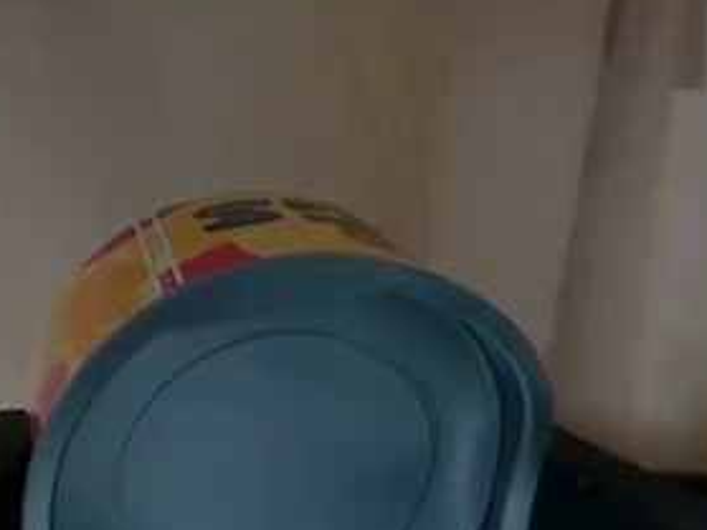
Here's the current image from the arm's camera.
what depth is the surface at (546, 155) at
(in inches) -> Its depth is about 7.4 in.
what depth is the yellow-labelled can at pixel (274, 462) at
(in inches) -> Its depth is about 3.9 in.
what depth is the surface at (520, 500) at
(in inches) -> Its depth is about 3.9 in.
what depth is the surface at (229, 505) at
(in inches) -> Its depth is about 3.8 in.
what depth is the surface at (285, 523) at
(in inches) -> Its depth is about 4.0 in.
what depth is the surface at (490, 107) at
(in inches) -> Its depth is about 7.2 in.
